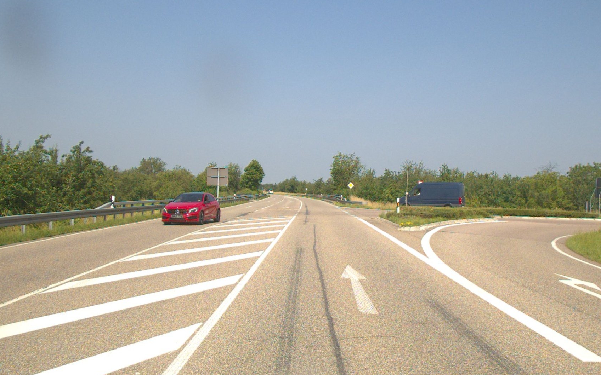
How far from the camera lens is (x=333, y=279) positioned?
33.9 ft

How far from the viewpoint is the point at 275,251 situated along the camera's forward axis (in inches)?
592

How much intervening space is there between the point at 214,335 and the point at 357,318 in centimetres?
187

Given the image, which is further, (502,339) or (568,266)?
(568,266)

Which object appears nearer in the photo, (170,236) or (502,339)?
(502,339)

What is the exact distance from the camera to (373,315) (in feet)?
23.9

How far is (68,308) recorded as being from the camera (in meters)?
7.62

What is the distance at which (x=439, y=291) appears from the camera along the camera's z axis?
9.28m

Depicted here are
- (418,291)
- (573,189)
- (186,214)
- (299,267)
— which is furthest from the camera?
(573,189)

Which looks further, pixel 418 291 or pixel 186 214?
pixel 186 214

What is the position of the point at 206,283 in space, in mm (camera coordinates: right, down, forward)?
(-1587, 1548, 9712)

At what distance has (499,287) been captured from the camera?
981cm

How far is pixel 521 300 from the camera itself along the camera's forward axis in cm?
854

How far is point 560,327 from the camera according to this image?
269 inches

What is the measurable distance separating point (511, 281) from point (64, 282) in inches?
315

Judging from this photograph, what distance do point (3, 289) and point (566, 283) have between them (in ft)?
32.1

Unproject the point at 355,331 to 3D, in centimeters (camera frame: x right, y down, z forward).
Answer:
(61, 152, 630)

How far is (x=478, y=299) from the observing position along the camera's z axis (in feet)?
28.4

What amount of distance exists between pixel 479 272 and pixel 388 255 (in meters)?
3.24

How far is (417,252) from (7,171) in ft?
61.4

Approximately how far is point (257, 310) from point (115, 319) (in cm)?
176

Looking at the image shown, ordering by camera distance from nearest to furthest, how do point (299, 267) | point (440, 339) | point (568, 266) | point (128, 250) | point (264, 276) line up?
point (440, 339), point (264, 276), point (299, 267), point (568, 266), point (128, 250)

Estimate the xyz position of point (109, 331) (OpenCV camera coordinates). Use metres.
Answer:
(-2.12, 1.52, 6.40)
